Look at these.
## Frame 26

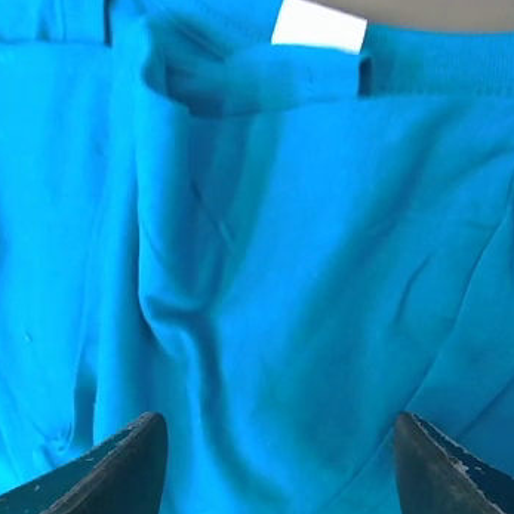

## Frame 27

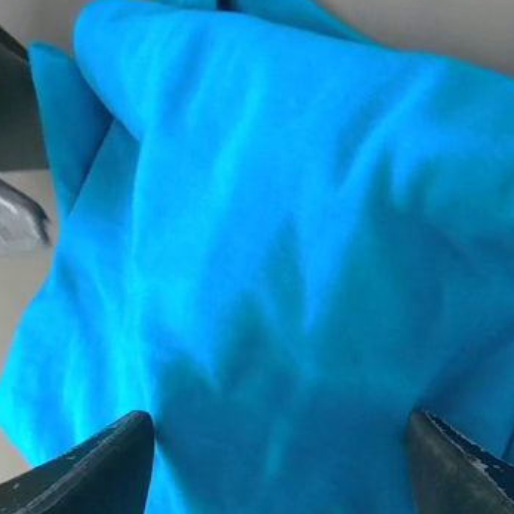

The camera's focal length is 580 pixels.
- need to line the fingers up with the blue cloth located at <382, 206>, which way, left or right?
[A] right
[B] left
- [A] right
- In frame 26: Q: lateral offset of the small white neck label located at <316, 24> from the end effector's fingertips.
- 1.0 cm to the right
